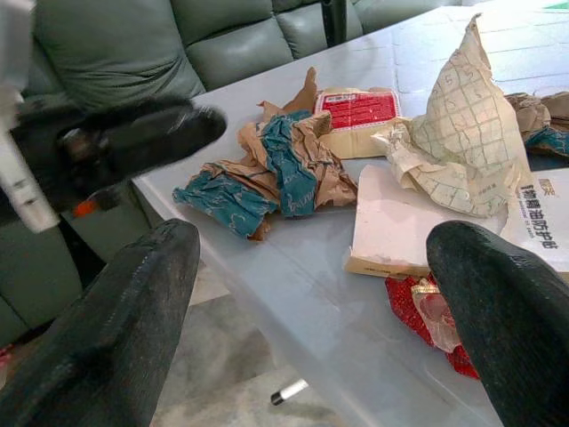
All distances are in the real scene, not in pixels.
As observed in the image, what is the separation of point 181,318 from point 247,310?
0.14 m

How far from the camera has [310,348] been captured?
0.19 m

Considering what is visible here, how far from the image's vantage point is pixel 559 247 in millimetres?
200

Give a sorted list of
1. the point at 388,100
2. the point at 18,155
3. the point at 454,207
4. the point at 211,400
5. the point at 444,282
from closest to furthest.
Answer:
1. the point at 444,282
2. the point at 18,155
3. the point at 454,207
4. the point at 388,100
5. the point at 211,400

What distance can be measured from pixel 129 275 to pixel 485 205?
0.22 metres

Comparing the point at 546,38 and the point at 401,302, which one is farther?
the point at 546,38

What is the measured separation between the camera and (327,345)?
187mm

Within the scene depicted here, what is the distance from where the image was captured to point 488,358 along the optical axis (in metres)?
0.07

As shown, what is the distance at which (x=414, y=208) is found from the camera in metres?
0.24

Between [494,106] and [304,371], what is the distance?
19.8cm

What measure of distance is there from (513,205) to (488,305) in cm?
18.6

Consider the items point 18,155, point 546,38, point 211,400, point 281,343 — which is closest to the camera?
point 18,155

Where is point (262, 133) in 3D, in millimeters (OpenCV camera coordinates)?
(-18, -64, 303)

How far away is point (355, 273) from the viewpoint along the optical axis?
0.22 m

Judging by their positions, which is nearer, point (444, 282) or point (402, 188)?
point (444, 282)

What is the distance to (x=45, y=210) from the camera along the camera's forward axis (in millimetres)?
171

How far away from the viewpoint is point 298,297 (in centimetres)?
21.5

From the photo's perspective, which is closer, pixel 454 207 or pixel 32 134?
pixel 32 134

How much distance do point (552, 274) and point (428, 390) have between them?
0.12m

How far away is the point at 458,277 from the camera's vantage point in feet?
0.28

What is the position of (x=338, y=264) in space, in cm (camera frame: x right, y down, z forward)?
(3.4, 3.5, 23.0)

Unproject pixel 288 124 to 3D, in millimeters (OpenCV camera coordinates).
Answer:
(3, -71, 298)
